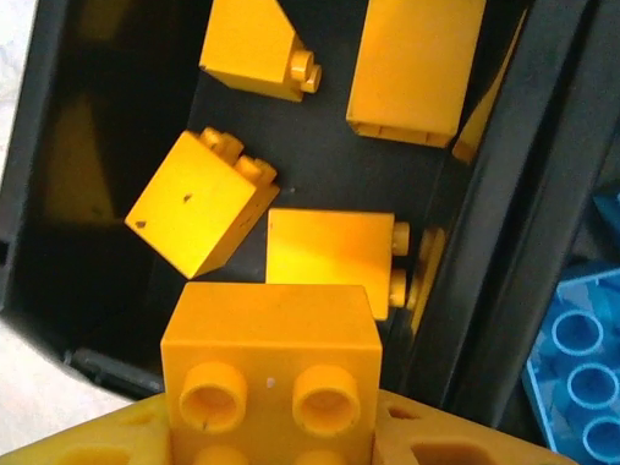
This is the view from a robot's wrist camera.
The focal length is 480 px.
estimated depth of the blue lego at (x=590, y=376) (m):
0.14
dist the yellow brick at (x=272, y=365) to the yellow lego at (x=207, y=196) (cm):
9
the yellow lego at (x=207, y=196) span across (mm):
39
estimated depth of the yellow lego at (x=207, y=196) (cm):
16
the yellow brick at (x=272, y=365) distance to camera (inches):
3
